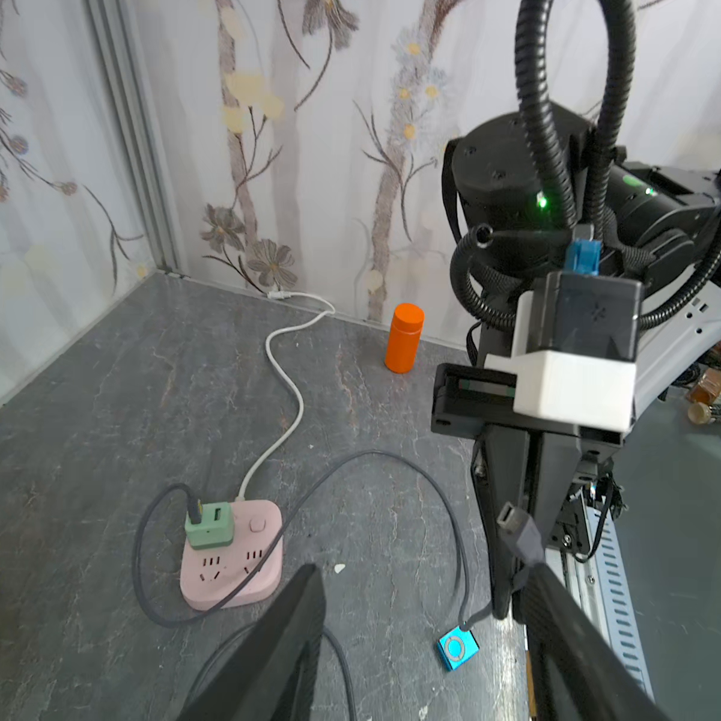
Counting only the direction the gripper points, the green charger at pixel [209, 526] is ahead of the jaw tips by 9.0 in.
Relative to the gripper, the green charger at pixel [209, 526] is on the left.
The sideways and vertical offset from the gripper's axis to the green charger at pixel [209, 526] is 8.3 in to the left and 9.4 in down.
